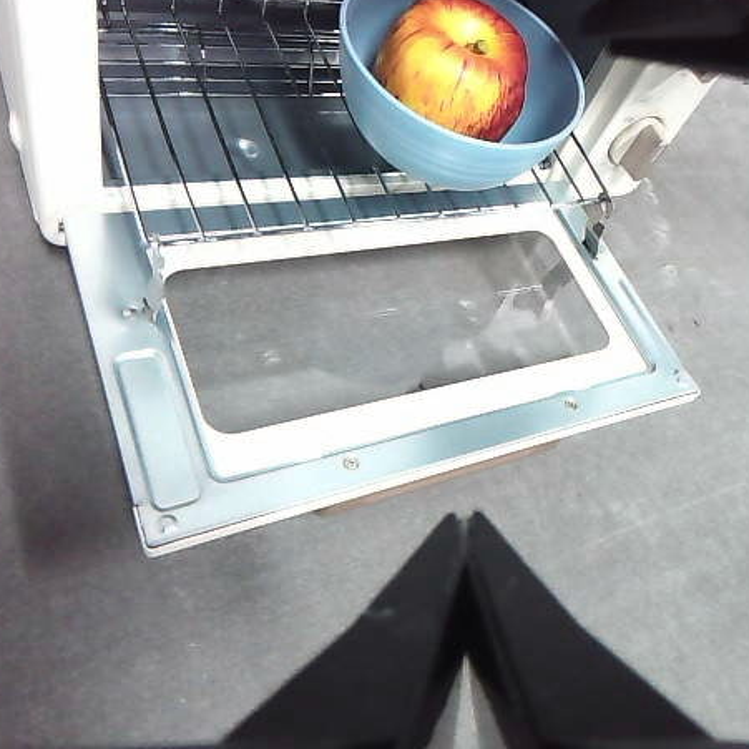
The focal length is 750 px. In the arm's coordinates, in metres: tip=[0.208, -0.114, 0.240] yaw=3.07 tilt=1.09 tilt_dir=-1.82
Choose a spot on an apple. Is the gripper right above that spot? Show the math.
Apple: pixel (454, 65)
Where the gripper would land: below the image
Gap right in the image ≈ 0.014 m
Gap up in the image ≈ 0.254 m
Image right, in the arm's axes = (cos(yaw), sin(yaw)) = (cos(3.07), sin(3.07)) = (-0.997, 0.072)
Image up, in the arm's axes = (-sin(yaw), cos(yaw)) = (-0.072, -0.997)
Move = gap right × image right + gap up × image up = 0.014 × (-0.997, 0.072) + 0.254 × (-0.072, -0.997) = (-0.032, -0.252) m
Target = tip + move = (0.208, -0.114) + (-0.032, -0.252) = (0.176, -0.366) m
Length of the move = √((-0.032)² + (-0.252)²) = 0.254 m
Lined up (within 0.02 m)? 0.254 ≥ 0.02, so no
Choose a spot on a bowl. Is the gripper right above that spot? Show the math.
Bowl: pixel (462, 155)
Where the gripper would land: below the image
Gap right in the image ≈ 0.023 m
Gap up in the image ≈ 0.218 m
Image right, in the arm's axes = (cos(yaw), sin(yaw)) = (cos(3.07), sin(3.07)) = (-0.997, 0.072)
Image up, in the arm's axes = (-sin(yaw), cos(yaw)) = (-0.072, -0.997)
Move = gap right × image right + gap up × image up = 0.023 × (-0.997, 0.072) + 0.218 × (-0.072, -0.997) = (-0.039, -0.216) m
Target = tip + move = (0.208, -0.114) + (-0.039, -0.216) = (0.169, -0.330) m
Length of the move = √((-0.039)² + (-0.216)²) = 0.219 m
Lined up (within 0.02 m)? 0.219 ≥ 0.02, so no
